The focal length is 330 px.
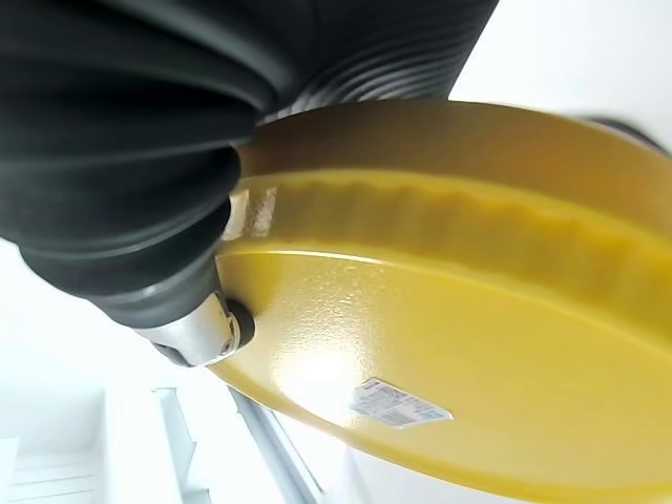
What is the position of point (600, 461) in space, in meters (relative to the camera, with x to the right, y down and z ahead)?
(0.115, 0.079, 0.135)

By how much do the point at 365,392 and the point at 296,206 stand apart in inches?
4.49

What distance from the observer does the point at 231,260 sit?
4.13 inches

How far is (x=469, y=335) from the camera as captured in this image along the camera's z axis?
10.5 centimetres

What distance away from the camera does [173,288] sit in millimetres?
68

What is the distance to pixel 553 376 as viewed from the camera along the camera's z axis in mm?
106

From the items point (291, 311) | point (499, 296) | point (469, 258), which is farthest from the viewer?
point (291, 311)

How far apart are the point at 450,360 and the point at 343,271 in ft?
0.18

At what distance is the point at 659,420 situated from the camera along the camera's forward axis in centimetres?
10.4

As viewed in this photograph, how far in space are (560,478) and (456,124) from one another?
182 mm

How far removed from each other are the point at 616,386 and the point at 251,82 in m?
0.12

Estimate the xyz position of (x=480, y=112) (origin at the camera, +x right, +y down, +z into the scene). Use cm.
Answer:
(3.2, -3.1, 6.7)

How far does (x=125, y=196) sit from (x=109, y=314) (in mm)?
47

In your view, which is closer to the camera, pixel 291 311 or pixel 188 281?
pixel 188 281

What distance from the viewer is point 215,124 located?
0.05 metres

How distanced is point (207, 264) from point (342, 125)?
0.141ft

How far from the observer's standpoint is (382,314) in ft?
0.36

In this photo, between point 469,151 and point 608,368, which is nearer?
point 469,151

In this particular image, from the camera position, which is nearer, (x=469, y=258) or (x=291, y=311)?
(x=469, y=258)

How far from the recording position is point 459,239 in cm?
6.2

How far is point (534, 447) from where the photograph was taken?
0.14 m

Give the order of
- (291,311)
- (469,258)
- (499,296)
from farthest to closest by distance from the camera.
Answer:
(291,311) > (499,296) > (469,258)

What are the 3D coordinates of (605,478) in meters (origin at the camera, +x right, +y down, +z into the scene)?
(0.125, 0.092, 0.144)
